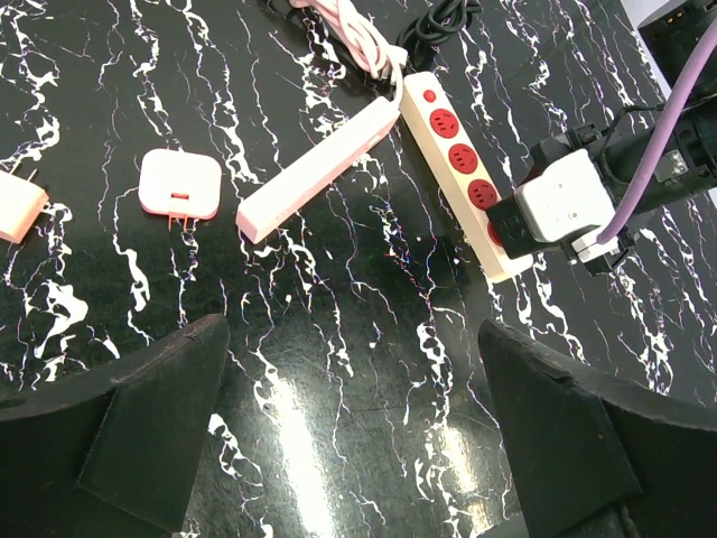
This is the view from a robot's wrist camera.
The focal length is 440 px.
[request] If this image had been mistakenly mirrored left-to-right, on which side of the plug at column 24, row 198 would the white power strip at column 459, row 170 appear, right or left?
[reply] Left.
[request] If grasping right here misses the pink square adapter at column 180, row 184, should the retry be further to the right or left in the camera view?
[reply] Left.
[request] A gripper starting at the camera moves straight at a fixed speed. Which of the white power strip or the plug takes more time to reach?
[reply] The white power strip.
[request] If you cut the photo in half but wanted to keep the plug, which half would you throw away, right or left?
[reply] Right.
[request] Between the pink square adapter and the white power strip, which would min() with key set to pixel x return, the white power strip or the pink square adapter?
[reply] The pink square adapter.
